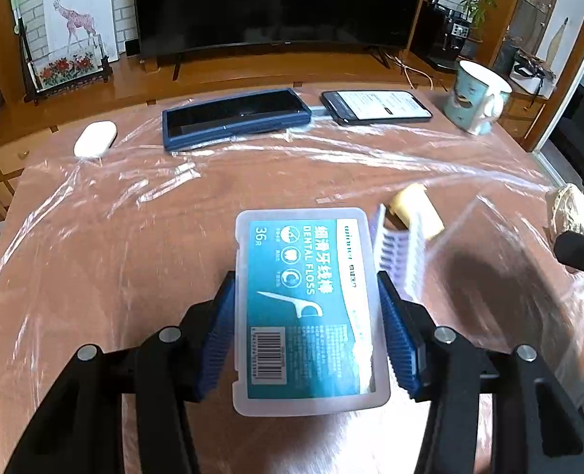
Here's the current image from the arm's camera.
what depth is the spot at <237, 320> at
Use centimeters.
9.6
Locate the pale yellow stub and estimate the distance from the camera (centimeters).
<418, 211>, 20.1 cm
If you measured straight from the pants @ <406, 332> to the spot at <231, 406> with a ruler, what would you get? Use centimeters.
no pants in this image
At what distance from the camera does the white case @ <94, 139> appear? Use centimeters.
25.2
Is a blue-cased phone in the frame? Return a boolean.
true
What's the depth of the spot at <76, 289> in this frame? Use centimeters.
17.9
